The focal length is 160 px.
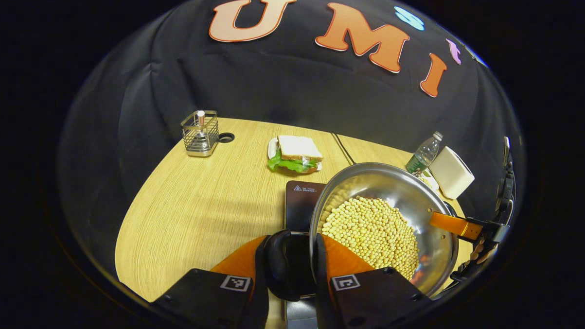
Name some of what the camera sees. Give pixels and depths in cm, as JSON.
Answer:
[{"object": "pot", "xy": [405, 195], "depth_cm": 23.7}]

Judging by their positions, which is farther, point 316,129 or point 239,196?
point 316,129

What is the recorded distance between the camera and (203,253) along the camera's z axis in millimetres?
173

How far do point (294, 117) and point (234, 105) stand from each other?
23.7cm

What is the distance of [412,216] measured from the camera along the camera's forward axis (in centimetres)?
21.8

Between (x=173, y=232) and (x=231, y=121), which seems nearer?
(x=173, y=232)

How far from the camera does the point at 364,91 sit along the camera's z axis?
47.0 cm

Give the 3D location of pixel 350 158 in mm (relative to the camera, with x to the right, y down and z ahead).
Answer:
(181, -23, 463)

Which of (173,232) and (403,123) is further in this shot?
(403,123)

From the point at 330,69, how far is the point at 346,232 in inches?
20.41

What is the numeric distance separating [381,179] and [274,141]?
0.991 feet

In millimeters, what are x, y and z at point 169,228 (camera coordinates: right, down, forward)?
(-212, 126, 185)

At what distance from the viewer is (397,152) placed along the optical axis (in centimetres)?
60.5

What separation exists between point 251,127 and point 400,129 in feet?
2.133

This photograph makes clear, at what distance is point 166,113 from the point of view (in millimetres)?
471

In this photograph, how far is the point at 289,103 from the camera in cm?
51.9

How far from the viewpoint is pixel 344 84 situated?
455mm

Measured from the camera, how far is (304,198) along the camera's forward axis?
24.6cm
